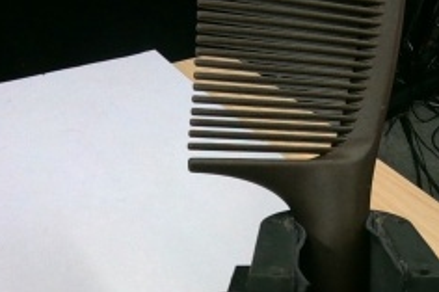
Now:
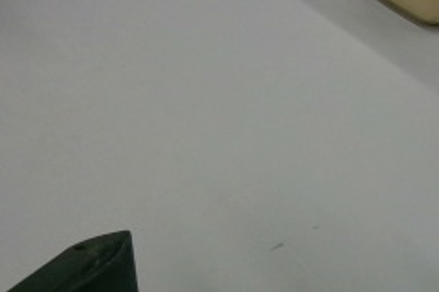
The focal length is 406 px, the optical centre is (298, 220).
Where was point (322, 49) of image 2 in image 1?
out of view
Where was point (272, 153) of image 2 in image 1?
out of view
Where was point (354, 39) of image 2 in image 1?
out of view
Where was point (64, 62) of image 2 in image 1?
out of view
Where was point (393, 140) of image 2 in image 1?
out of view
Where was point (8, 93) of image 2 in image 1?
out of view
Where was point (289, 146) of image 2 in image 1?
out of view
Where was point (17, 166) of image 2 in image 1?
out of view
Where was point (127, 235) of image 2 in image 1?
on the gripper
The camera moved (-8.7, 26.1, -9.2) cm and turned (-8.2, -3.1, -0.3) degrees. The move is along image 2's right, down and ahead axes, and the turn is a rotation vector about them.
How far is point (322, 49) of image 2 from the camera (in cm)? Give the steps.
In image 1: out of view, so can't triangulate
Depth ≈ 25.1 cm
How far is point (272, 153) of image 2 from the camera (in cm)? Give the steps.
In image 1: out of view, so can't triangulate
Depth ≈ 19.7 cm
